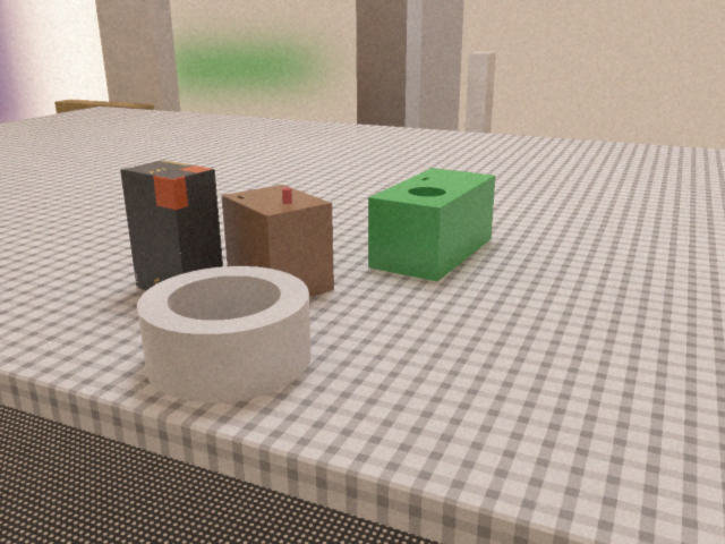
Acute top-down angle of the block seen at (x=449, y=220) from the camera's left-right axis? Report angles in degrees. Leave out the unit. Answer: 60
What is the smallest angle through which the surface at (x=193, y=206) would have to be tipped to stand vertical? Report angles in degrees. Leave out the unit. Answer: 0
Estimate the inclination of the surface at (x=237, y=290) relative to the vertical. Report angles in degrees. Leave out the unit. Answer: 0
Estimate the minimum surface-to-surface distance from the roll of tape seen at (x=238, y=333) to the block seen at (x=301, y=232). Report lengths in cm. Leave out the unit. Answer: 3
